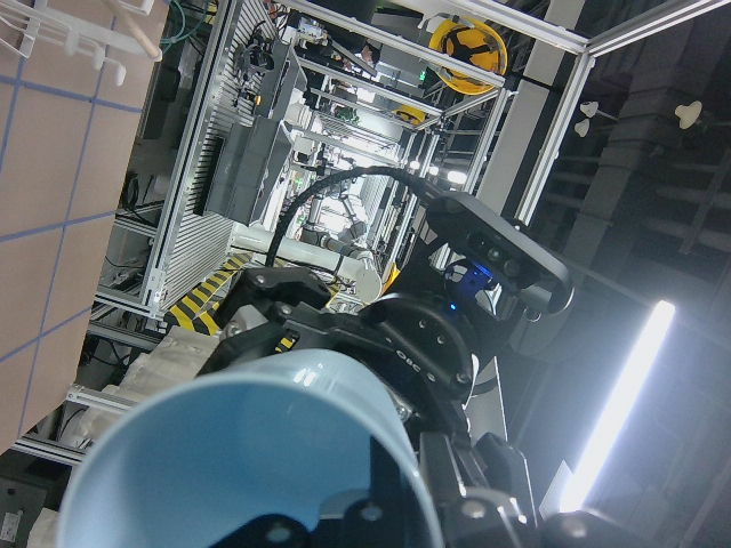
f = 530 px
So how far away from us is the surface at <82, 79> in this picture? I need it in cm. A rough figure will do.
90 centimetres
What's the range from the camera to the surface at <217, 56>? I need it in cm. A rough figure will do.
173 centimetres
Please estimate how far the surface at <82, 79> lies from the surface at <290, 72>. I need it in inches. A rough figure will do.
61 inches
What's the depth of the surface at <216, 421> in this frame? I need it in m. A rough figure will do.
0.17 metres
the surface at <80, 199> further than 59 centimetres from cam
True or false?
true
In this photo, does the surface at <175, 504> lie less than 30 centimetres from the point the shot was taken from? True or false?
true
